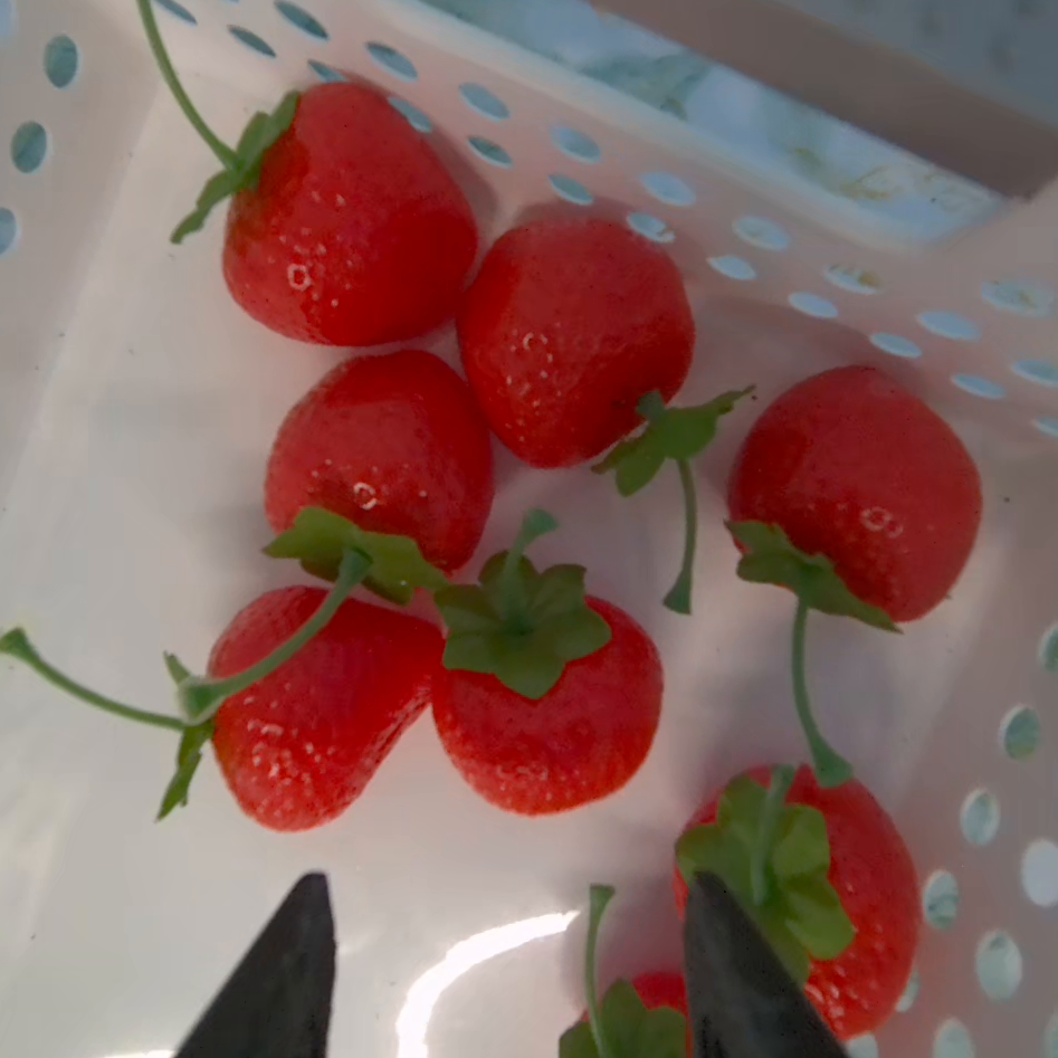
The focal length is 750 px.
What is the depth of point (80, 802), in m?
0.155
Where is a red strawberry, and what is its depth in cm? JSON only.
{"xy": [546, 692], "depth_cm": 11.6}
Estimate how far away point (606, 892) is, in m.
0.146
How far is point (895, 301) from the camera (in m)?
0.107
